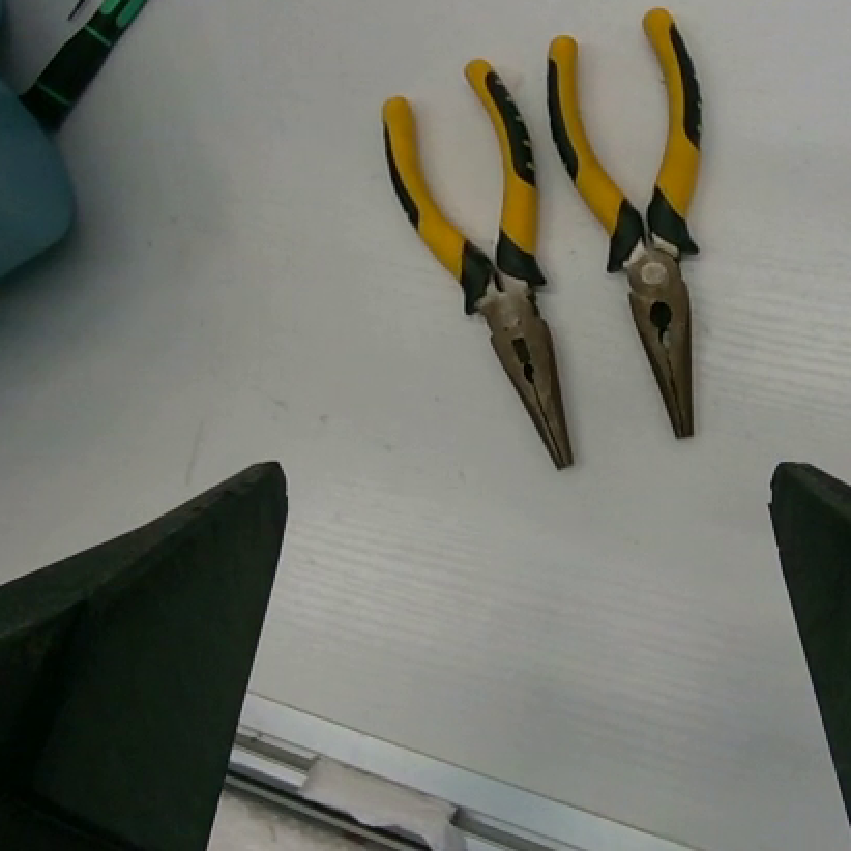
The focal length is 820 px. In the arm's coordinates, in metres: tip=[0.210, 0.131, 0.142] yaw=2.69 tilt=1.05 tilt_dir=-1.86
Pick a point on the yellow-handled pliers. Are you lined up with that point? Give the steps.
Yellow-handled pliers: at (497, 290)
Where the gripper would land, going straight down: (645, 497)
Gap right in the image ≈ -0.053 m
Gap up in the image ≈ 0.079 m
Image right, in the arm's axes = (cos(yaw), sin(yaw)) = (cos(2.69), sin(2.69)) = (-0.900, 0.436)
Image up, in the arm's axes = (-sin(yaw), cos(yaw)) = (-0.436, -0.900)
Move = gap right * image right + gap up * image up = -0.053 * (-0.900, 0.436) + 0.079 * (-0.436, -0.900) = (0.013, -0.094) m
Goal = tip + move = (0.210, 0.131) + (0.013, -0.094) = (0.223, 0.037) m
Length of the move = sqrt(0.013^2 + (-0.094)^2) = 0.095 m
Lined up (within 0.02 m)? 0.095 >= 0.02, so no
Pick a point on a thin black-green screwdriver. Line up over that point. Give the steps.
Thin black-green screwdriver: at (52, 96)
Where the gripper would land, going straight down: (645, 497)
Gap right in the image ≈ -0.271 m
Gap up in the image ≈ 0.191 m
Image right, in the arm's axes = (cos(yaw), sin(yaw)) = (cos(2.69), sin(2.69)) = (-0.900, 0.436)
Image up, in the arm's axes = (-sin(yaw), cos(yaw)) = (-0.436, -0.900)
Move = gap right * image right + gap up * image up = -0.271 * (-0.900, 0.436) + 0.191 * (-0.436, -0.900) = (0.161, -0.290) m
Goal = tip + move = (0.210, 0.131) + (0.161, -0.290) = (0.371, -0.159) m
Length of the move = sqrt(0.161^2 + (-0.290)^2) = 0.332 m
Already lined up (within 0.02 m)? 0.332 >= 0.02, so no
